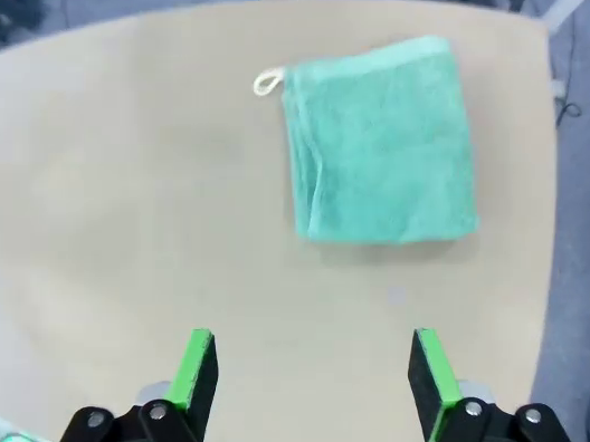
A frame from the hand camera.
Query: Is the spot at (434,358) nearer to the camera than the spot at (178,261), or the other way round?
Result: the spot at (434,358)
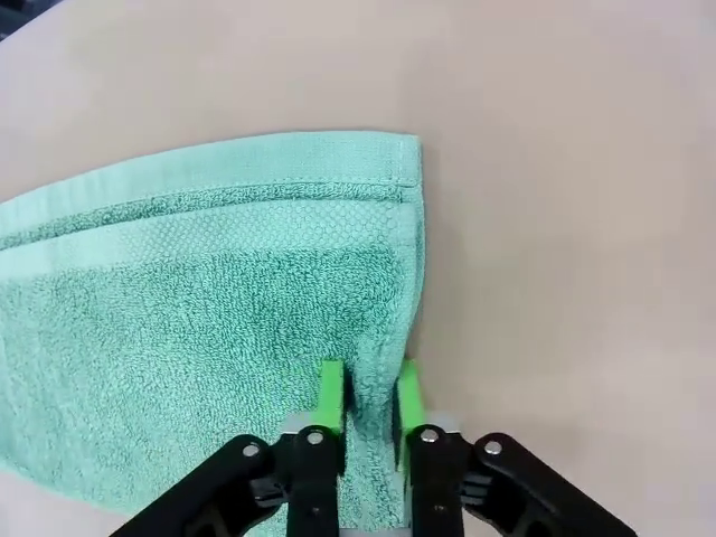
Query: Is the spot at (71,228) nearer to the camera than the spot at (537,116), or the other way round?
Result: the spot at (537,116)
